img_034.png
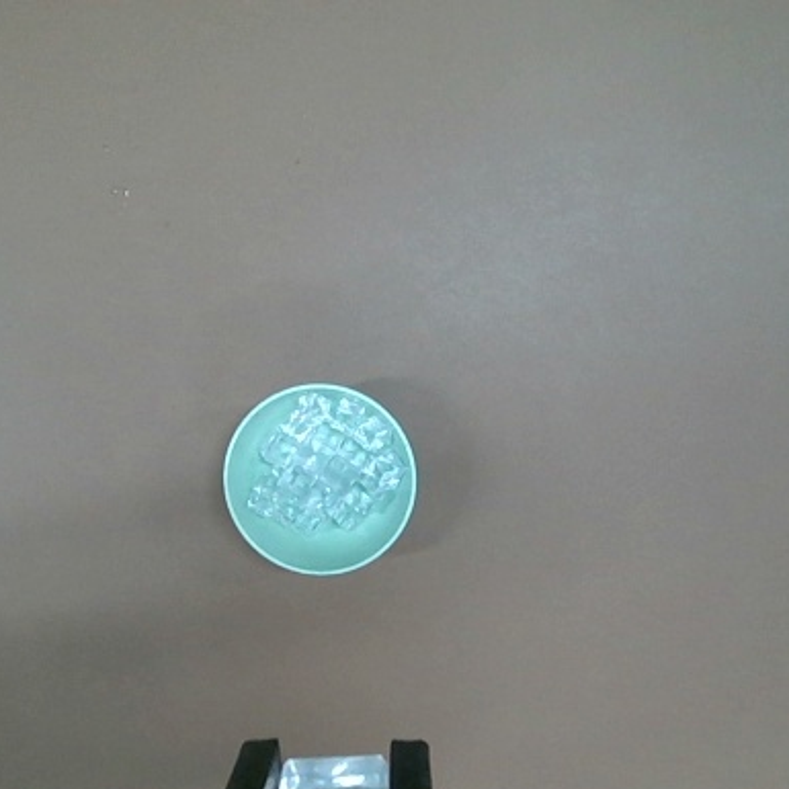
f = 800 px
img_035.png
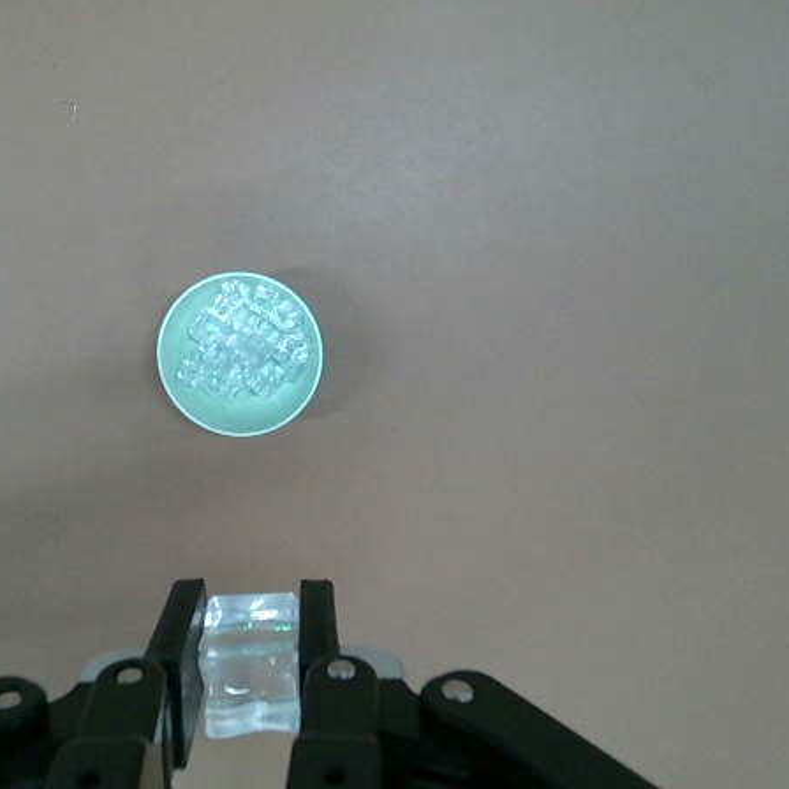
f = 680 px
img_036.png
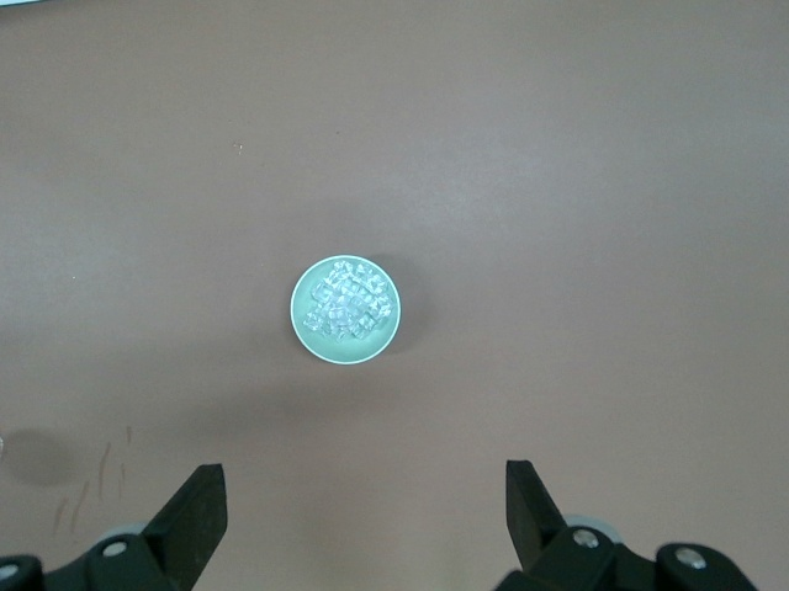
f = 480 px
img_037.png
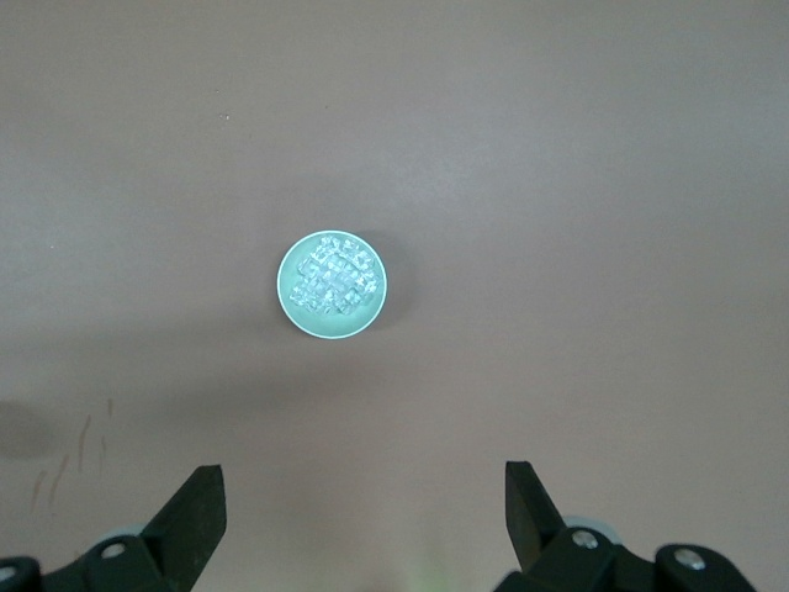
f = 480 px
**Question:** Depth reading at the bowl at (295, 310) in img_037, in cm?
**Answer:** 60.7

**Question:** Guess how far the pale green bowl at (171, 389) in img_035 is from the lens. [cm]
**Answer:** 56.4

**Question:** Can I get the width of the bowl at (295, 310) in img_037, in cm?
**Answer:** 13.8

